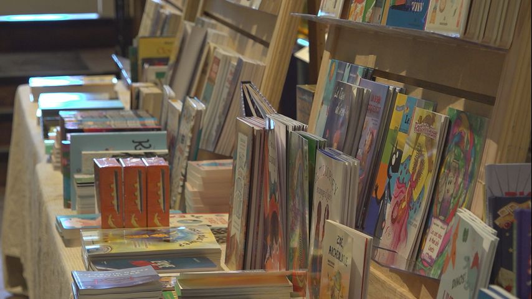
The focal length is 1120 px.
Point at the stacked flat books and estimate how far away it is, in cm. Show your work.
Location: (148, 244)
Edges: (82, 245), (217, 243)
Span in pixels = sqrt((217 - 82)**2 + (245 - 243)**2) = 135 px
Physical span ~ 23.8 cm
Depth = focal length * physical span / span in pixels = 1120 * 23.8 / 135 = 197.5 cm
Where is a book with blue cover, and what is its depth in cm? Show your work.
Location: (157, 264)
Edges: (91, 264), (217, 265)
Span in pixels = sqrt((217 - 91)**2 + (265 - 264)**2) = 126 px
Physical span ~ 21.7 cm
Depth = focal length * physical span / span in pixels = 1120 * 21.7 / 126 = 192.9 cm
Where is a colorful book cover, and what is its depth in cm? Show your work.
Location: (452, 186)
Edges: (427, 275), (473, 114)
Span in pixels = sqrt((473 - 427)**2 + (275 - 114)**2) = 167 px
Physical span ~ 24.0 cm
Depth = focal length * physical span / span in pixels = 1120 * 24.0 / 167 = 161.0 cm
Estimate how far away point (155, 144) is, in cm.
238.8
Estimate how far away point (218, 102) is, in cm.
254.0
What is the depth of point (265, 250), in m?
1.863
